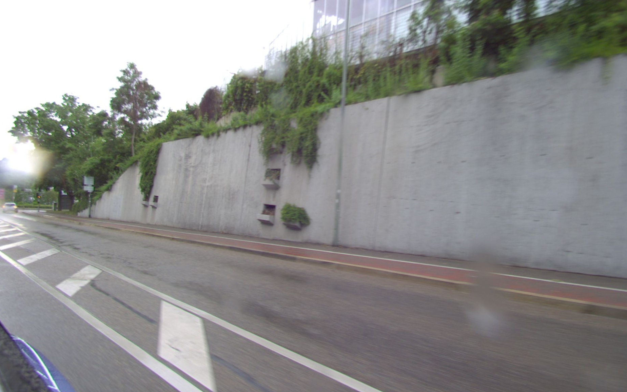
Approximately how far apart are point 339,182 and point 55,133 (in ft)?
137

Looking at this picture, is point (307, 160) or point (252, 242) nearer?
point (307, 160)

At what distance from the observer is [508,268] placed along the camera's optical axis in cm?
740

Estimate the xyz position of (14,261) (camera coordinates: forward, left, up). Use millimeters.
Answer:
(10483, 9325, -1980)

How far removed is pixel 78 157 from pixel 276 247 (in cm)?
3627

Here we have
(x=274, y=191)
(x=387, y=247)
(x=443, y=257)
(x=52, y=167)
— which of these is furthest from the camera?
(x=52, y=167)

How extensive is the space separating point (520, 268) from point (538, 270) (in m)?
0.33

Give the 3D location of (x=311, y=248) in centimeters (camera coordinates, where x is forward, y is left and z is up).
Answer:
(1157, 8, -173)

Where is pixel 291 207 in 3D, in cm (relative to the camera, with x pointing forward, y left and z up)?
(1261, 81, -41)

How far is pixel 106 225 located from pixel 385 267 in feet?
93.8

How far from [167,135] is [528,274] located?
32.5 meters

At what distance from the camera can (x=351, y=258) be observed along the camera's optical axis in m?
10.3

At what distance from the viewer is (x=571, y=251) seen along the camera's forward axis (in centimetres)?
671

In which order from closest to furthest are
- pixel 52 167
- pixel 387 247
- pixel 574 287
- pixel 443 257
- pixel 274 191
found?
pixel 574 287 → pixel 443 257 → pixel 387 247 → pixel 274 191 → pixel 52 167

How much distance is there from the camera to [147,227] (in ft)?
74.3

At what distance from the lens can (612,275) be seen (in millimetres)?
6230

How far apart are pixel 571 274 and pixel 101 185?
40.1 meters

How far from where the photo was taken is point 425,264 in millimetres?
8695

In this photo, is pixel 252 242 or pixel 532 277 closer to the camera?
pixel 532 277

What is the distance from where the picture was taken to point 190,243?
16.6 m

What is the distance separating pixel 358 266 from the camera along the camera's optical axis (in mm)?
10019

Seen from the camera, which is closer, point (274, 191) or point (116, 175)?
point (274, 191)

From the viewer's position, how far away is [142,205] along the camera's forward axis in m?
23.9
